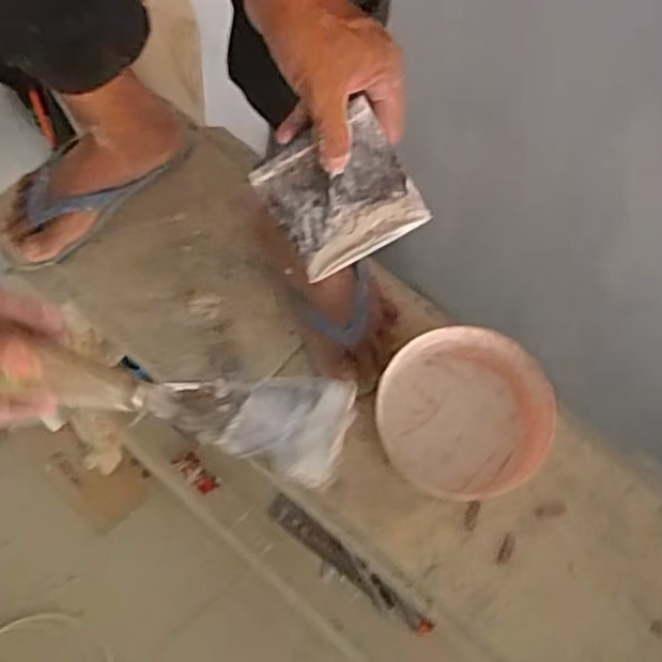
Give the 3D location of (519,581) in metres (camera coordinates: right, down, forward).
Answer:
(0.194, 0.258, 0.689)

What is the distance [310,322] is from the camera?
0.783 metres

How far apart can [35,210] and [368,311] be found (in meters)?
0.388

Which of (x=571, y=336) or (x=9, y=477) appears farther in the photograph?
(x=9, y=477)

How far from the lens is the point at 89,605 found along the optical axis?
1726 mm

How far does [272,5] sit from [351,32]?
47 mm

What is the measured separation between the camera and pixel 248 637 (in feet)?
6.009

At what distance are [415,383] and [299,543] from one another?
1083 millimetres

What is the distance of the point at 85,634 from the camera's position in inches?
66.33

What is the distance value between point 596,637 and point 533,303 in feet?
2.500

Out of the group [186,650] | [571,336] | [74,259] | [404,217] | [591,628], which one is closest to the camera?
[404,217]

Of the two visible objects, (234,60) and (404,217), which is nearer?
(404,217)

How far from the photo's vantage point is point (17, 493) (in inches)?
71.77

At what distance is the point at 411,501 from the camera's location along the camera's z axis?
0.710 meters

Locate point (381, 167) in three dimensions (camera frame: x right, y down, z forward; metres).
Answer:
(0.035, -0.104, 0.462)

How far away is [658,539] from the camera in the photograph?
703 mm

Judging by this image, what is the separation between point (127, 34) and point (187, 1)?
0.594 metres

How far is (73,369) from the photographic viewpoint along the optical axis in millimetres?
388

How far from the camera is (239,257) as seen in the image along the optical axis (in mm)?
841

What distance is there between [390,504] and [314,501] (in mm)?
79

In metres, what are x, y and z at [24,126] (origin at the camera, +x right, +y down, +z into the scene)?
(-0.514, -0.340, 1.264)

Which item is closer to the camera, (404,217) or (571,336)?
(404,217)

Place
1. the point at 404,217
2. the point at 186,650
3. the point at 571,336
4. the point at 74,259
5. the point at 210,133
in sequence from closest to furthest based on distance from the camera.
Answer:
the point at 404,217
the point at 74,259
the point at 210,133
the point at 571,336
the point at 186,650
